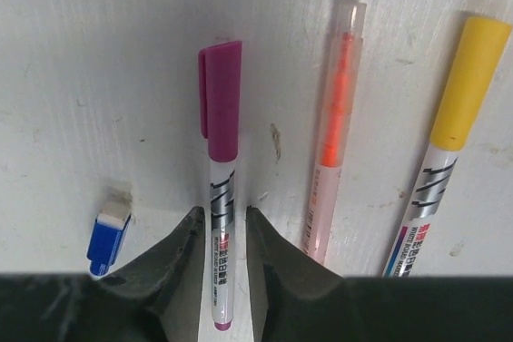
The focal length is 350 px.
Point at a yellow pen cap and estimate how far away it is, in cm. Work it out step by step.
Position in the image: (485, 35)
Edge pixels: (447, 149), (490, 19)
Size in the image = sqrt((490 - 447)^2 + (149 - 19)^2) = 137 px
Real size: about 4.1 cm
Distance = focal length * real size / size in the image = 350 * 4.1 / 137 = 10.5 cm
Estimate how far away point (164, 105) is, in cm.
12.9
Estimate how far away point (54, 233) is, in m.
0.165
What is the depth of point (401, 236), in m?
0.146
